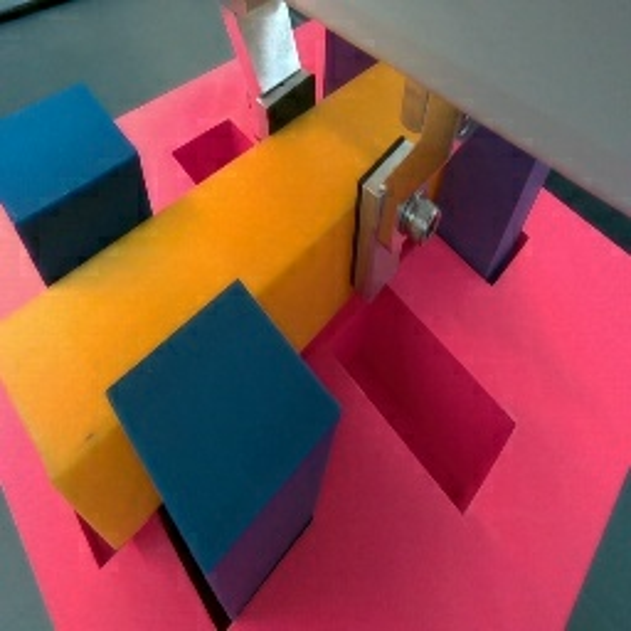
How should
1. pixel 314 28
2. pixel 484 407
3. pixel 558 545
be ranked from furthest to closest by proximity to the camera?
pixel 314 28
pixel 484 407
pixel 558 545

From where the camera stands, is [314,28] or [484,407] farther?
[314,28]

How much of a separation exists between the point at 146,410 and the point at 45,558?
66 mm

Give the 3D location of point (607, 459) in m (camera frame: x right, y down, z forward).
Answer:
(0.101, 0.037, 0.129)

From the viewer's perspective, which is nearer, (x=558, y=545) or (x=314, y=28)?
(x=558, y=545)

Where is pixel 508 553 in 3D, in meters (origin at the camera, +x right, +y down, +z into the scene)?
(0.059, 0.053, 0.113)

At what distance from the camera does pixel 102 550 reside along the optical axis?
110 mm

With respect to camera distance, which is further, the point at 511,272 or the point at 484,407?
the point at 511,272

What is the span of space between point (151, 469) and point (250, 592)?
4.8 centimetres

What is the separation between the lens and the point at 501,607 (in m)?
0.106

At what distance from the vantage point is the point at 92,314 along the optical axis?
8.8cm

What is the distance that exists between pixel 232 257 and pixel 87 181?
36 millimetres

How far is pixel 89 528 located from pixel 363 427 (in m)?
0.085

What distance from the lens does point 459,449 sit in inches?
6.34

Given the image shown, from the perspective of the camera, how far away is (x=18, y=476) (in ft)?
0.362

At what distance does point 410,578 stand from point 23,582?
14.5 centimetres

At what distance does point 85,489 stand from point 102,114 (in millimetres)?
70

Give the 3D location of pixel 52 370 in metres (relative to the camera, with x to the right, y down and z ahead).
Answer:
(-0.054, 0.009, 0.080)

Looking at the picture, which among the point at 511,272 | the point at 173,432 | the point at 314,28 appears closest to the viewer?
the point at 173,432

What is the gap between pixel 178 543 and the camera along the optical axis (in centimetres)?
11.4

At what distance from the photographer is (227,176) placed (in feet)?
0.376

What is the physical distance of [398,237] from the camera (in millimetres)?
121

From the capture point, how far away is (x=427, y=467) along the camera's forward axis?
0.564 feet
